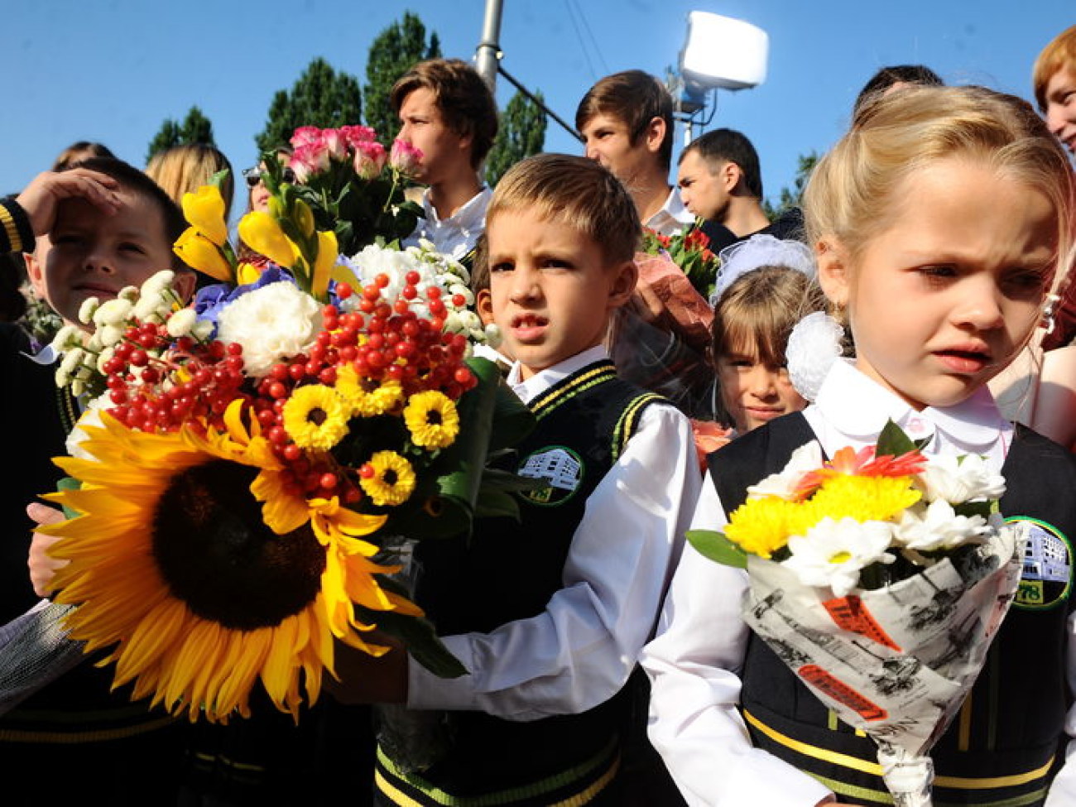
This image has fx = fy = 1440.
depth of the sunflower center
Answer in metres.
approximately 0.984 m
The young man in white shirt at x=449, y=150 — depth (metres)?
approximately 2.294 m
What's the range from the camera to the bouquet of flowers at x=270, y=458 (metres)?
approximately 0.919 m
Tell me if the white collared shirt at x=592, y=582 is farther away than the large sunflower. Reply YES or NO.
YES
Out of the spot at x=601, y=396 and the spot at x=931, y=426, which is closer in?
the spot at x=931, y=426
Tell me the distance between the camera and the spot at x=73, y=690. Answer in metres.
approximately 1.352 m
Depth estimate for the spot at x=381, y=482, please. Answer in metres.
approximately 0.930 m
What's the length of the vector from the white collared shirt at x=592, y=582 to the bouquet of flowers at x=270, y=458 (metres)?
approximately 0.357 m
